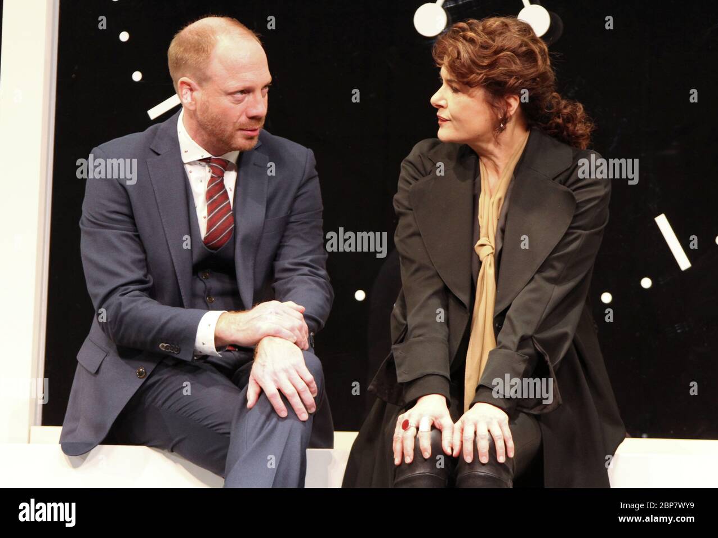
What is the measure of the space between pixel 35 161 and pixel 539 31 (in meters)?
1.79

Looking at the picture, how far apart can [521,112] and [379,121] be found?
138 centimetres

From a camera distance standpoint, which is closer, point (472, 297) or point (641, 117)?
point (472, 297)

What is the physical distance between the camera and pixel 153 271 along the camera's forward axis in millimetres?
5327

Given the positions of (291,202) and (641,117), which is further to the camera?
(641,117)

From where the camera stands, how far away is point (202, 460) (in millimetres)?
5019

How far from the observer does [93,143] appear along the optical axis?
6.70m

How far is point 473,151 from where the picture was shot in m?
5.46

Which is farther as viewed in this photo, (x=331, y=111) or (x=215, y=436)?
(x=331, y=111)

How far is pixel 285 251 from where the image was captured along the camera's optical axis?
5.48 metres

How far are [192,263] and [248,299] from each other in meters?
0.19

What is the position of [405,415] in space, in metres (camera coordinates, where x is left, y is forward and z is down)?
(-0.11, 4.66, 0.35)

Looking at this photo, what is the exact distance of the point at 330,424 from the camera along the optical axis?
220 inches

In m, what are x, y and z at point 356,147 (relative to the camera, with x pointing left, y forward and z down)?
(0.01, 6.74, -0.42)

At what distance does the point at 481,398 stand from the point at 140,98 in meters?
2.45

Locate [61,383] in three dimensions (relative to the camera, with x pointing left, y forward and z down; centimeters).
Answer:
(104, 681, 40)

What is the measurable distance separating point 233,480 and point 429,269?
941 mm

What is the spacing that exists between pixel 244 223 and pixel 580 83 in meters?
1.73

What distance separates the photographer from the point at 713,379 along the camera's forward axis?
6.63 m

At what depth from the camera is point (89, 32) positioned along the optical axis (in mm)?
6721

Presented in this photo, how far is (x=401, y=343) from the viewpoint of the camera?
16.6 feet
